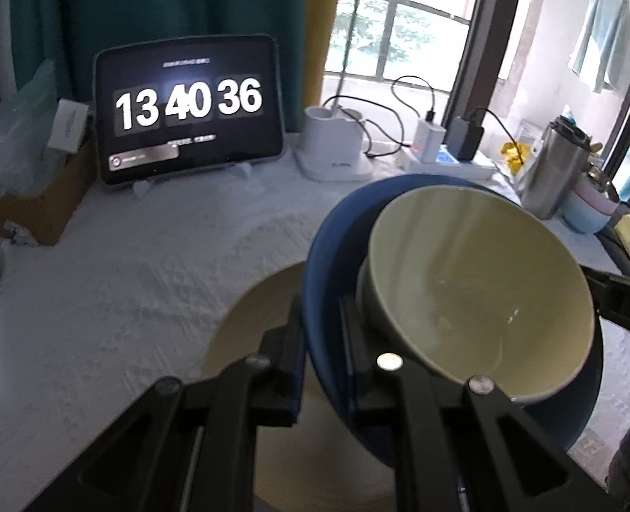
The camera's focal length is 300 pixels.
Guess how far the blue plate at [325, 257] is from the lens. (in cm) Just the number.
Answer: 12.3
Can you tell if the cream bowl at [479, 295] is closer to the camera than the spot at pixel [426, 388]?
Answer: No
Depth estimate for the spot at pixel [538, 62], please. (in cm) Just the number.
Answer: 142.3
